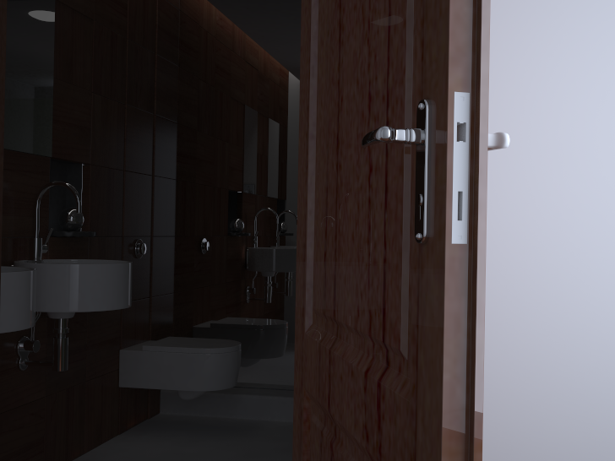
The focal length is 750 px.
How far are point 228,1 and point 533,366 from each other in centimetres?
337

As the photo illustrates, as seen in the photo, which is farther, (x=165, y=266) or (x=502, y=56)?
(x=165, y=266)

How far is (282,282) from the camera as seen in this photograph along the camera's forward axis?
4.10m

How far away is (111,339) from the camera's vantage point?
355 cm

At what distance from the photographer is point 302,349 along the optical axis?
126 cm

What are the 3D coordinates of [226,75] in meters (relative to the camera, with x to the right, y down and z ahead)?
(-0.45, -0.86, 4.18)

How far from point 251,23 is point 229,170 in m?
0.82

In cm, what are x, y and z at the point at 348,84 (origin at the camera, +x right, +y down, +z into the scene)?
(6, -20, 102)

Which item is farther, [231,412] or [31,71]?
[231,412]

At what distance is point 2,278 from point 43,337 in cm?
98

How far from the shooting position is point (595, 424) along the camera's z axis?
1263 millimetres

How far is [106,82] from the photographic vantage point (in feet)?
11.4

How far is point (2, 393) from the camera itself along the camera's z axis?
2759 millimetres

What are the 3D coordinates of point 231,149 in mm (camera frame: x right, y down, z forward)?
(-422, -452, 4169)

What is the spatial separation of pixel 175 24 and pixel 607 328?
343 centimetres

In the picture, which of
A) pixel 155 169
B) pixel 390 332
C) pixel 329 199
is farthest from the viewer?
pixel 155 169

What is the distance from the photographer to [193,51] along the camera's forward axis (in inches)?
166

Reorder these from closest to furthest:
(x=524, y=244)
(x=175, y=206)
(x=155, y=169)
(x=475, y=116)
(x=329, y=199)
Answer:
(x=475, y=116)
(x=329, y=199)
(x=524, y=244)
(x=155, y=169)
(x=175, y=206)

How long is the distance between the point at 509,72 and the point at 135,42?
2785 millimetres

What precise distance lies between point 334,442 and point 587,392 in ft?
1.60

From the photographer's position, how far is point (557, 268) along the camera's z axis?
1.28 metres

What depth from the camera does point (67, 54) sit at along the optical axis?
3137 mm
